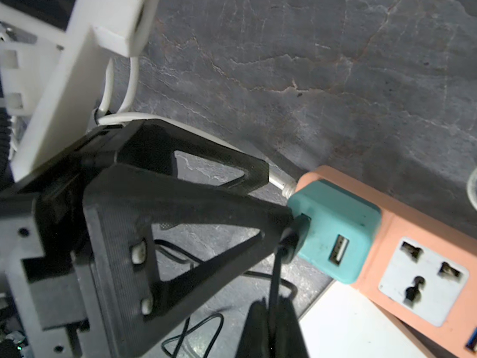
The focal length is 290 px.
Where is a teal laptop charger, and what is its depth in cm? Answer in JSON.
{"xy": [346, 217], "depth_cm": 12.6}
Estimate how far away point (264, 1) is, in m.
0.217
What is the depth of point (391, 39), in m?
0.180
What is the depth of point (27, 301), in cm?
9.7
